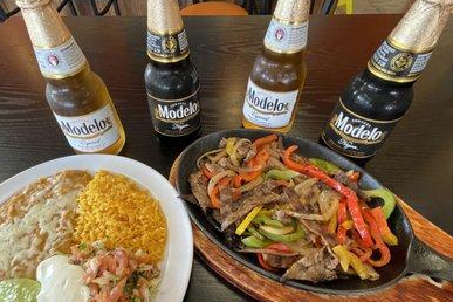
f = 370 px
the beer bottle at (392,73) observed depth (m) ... 0.363
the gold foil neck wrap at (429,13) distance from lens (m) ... 0.330
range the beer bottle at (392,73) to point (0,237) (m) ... 0.422
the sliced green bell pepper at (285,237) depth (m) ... 0.368
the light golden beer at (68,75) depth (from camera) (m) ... 0.381
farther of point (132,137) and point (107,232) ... point (132,137)
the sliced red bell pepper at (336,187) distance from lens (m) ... 0.388
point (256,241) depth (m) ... 0.369
